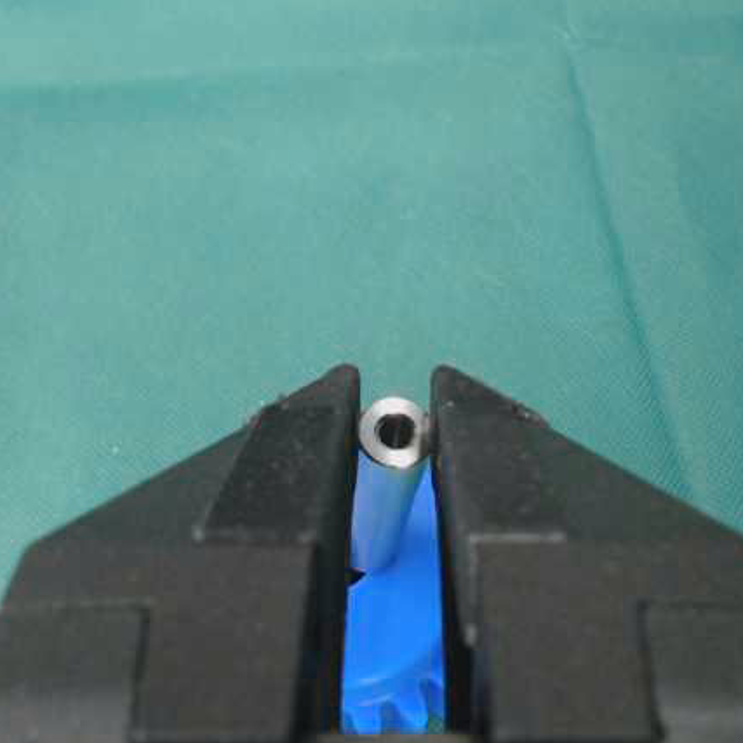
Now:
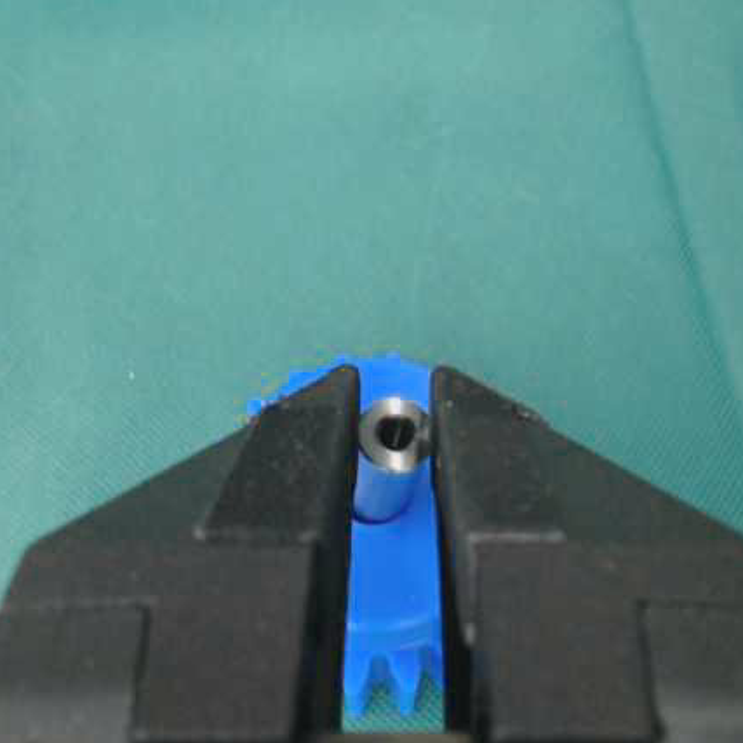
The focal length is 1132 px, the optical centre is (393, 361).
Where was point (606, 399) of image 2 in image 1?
hidden
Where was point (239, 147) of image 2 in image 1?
[216, 232]
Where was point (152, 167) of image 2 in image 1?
[135, 253]
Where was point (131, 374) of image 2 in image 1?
[114, 449]
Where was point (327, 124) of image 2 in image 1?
[299, 210]
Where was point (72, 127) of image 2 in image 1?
[60, 216]
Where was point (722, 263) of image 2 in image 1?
[668, 337]
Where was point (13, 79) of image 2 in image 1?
[5, 171]
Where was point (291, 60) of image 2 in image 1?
[265, 150]
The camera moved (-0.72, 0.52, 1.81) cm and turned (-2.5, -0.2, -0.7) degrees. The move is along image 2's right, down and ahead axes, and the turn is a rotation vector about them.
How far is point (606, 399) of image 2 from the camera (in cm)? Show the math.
In image 1: hidden, so can't triangulate
Depth ≈ 25.0 cm
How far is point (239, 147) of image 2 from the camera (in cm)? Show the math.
In image 1: (216, 232)
Lens distortion: small
With the camera's turn undone = (216, 232) rotated by (2.5, 0.2, 0.7) degrees = (221, 180)
Parallax in y = 180 - 147 = 33 px
Pixels from centre = 180 - 361 = -181 px
Depth = (focal length · move down - pixels from centre · move ahead) / parallax = (1132 · 0.52 - (-181) · 1.81) / 33 = (588.64 - (-327.61)) / 33 = 916.25 / 33 = 27.8 cm
